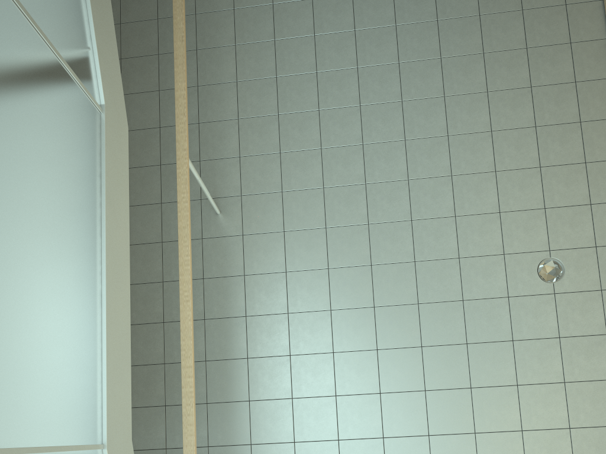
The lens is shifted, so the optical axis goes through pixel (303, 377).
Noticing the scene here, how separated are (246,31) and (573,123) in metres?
2.66

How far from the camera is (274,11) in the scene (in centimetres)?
409

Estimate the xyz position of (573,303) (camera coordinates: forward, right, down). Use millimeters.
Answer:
(3602, 1940, -529)

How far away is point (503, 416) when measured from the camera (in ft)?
11.7

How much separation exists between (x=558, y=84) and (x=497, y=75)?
0.46m

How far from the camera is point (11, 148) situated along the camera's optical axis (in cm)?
164

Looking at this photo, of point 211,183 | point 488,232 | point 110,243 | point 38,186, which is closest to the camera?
point 38,186

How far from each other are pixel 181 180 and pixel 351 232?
134cm

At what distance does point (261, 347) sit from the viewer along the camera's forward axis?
3.79 m

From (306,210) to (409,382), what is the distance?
5.04 ft

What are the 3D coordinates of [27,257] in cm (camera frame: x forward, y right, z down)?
(169, -92, -40)

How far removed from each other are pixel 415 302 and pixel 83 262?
94.5 inches

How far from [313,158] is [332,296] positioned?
43.8 inches

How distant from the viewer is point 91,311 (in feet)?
6.86

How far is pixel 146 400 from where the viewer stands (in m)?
3.82

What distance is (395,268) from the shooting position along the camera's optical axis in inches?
148

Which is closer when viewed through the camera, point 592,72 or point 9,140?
point 9,140

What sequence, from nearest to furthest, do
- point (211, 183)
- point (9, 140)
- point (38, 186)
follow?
point (9, 140)
point (38, 186)
point (211, 183)

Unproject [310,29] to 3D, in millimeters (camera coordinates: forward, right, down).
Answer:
(4041, 64, -2796)

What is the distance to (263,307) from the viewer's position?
150 inches

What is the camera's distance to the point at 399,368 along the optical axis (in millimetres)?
3668

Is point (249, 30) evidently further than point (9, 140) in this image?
Yes
